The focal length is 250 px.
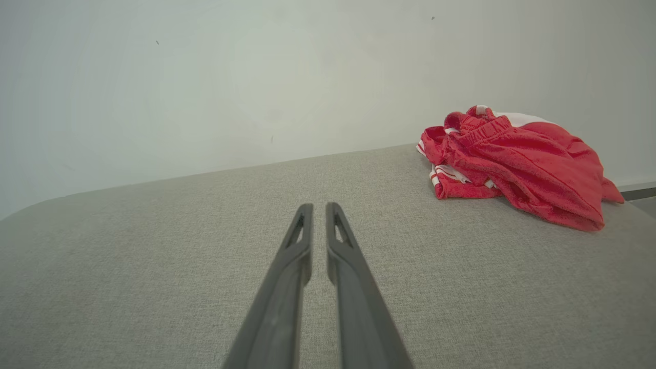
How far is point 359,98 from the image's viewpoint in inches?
22.89

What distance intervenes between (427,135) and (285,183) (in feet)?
0.73

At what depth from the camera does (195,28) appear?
513 mm

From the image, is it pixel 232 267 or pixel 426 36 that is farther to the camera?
pixel 426 36

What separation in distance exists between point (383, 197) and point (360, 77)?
0.37 metres

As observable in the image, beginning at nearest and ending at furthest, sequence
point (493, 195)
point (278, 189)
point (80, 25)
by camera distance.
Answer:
point (493, 195) < point (278, 189) < point (80, 25)

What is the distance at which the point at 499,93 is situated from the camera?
22.51 inches

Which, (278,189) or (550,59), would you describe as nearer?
(278,189)

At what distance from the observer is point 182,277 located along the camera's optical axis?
0.810 ft

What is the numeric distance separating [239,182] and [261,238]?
0.17 m

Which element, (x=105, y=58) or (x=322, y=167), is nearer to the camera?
(x=322, y=167)

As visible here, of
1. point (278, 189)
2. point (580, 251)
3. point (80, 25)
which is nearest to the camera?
point (580, 251)

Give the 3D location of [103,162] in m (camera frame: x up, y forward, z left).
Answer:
(0.109, 0.654, 0.601)

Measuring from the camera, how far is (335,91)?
0.57 metres

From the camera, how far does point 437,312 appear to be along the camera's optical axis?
0.625 ft

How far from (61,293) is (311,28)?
0.58 m

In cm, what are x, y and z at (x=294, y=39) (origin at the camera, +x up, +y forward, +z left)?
(34.3, 52.4, 7.0)

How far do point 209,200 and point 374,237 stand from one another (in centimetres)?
24.9

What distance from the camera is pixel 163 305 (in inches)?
8.83

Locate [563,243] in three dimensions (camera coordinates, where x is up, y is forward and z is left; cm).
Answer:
(-3.8, 22.6, -21.9)

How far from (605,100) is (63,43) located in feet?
4.17

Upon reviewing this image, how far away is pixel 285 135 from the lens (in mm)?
623

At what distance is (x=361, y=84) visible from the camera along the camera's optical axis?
0.57 m
